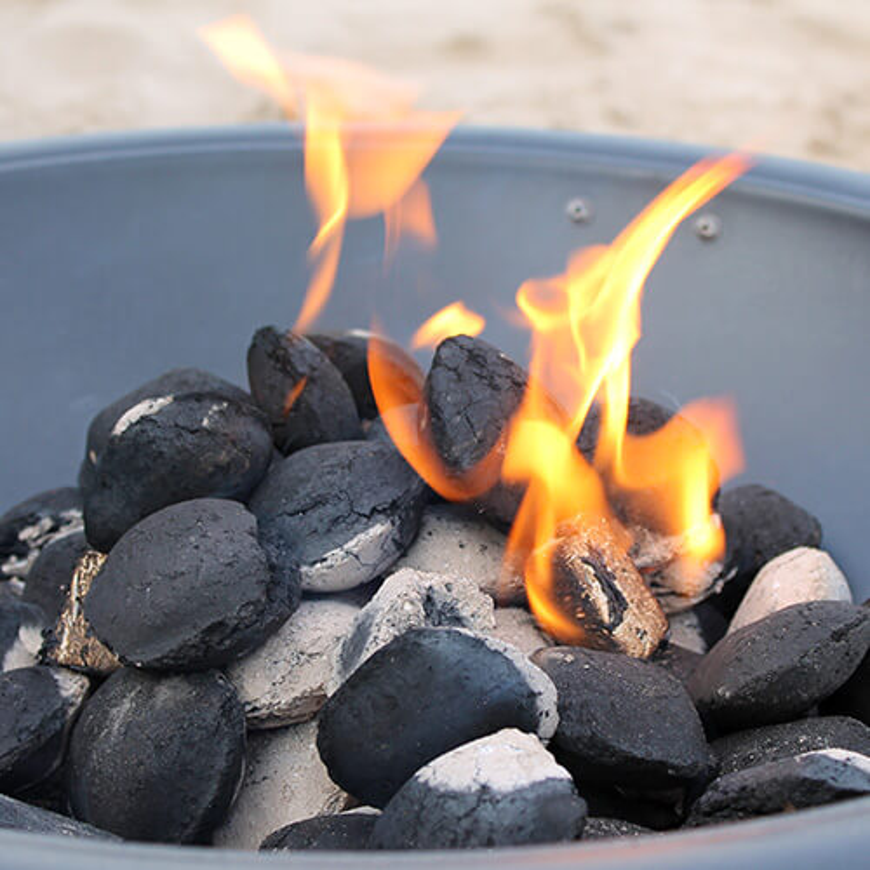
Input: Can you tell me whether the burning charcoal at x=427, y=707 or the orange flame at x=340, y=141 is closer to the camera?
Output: The burning charcoal
